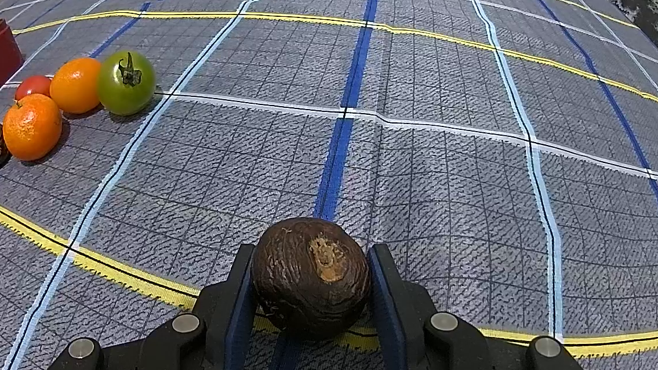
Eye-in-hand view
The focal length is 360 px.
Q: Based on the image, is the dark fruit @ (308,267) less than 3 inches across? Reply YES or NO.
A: YES
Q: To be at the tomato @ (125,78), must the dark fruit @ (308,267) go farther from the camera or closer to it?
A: Farther
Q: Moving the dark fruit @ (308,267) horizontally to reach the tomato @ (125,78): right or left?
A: Left
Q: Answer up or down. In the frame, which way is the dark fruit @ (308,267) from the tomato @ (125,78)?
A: Down
